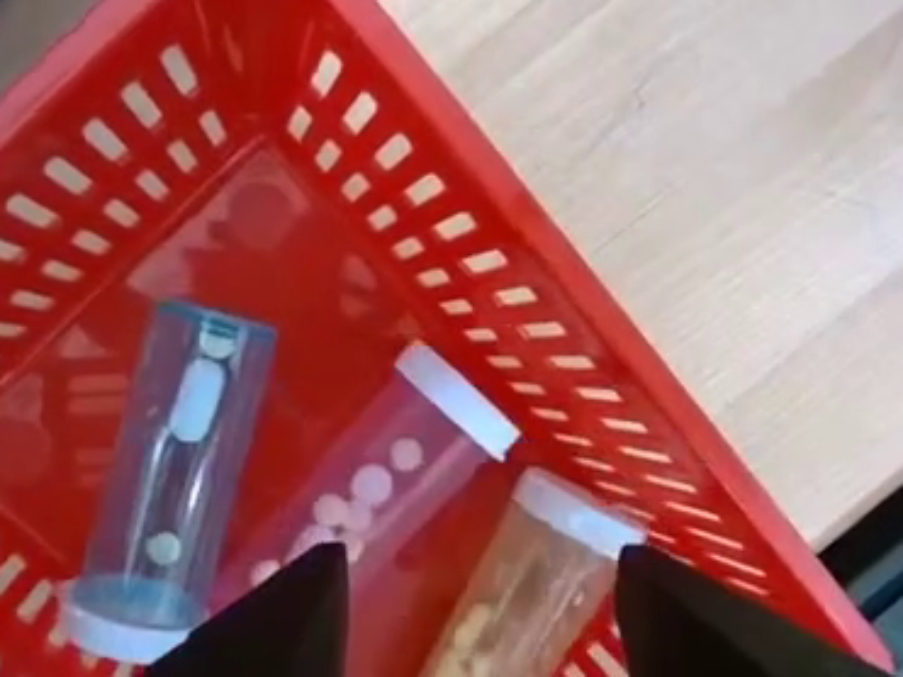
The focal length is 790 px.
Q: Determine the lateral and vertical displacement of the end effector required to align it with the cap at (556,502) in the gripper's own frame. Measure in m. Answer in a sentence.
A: It's 0.028 m right and 0.027 m down in the gripper's frame.
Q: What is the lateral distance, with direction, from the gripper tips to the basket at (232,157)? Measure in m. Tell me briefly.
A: For the basket at (232,157): 0.049 m left.
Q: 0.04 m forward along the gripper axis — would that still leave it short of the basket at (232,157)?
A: yep
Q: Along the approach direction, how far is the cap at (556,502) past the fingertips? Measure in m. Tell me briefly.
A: 0.086 m along the approach axis.
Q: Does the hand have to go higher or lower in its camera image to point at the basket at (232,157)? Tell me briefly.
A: Up, in the camera frame.
